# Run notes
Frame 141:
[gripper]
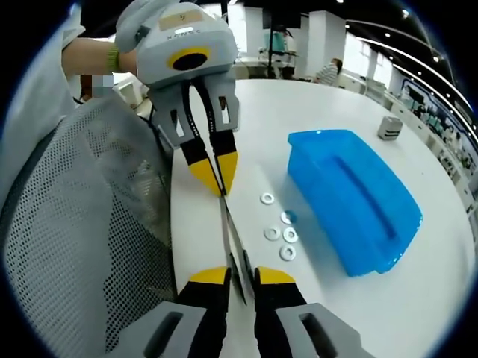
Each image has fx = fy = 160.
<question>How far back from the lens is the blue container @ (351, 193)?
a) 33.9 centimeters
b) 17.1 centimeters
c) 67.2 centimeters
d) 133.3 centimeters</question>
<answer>b</answer>
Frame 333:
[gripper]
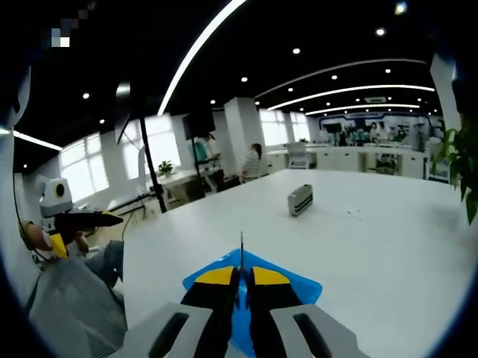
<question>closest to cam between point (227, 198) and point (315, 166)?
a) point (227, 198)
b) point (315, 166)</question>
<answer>a</answer>
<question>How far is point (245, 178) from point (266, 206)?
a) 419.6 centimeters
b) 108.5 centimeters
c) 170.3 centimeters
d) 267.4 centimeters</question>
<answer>c</answer>
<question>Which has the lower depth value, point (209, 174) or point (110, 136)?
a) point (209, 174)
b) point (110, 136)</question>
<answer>a</answer>
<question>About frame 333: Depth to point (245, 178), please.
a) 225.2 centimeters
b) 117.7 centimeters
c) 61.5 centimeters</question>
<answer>a</answer>
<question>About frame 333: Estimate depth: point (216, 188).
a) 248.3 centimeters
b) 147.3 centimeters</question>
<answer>a</answer>
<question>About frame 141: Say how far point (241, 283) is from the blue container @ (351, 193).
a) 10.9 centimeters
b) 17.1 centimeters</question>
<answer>b</answer>
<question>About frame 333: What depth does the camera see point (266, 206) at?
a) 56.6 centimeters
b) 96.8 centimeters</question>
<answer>a</answer>
